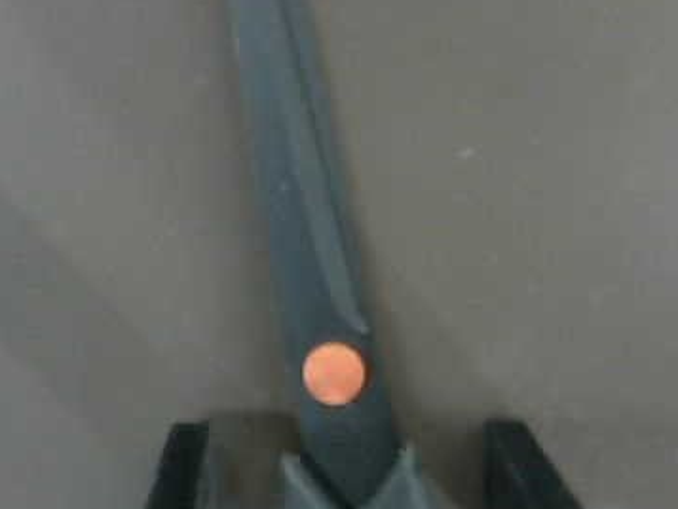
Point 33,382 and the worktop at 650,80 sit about 117 millimetres from each other.
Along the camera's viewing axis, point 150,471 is 156 millimetres out.
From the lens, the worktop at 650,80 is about 145 millimetres away.
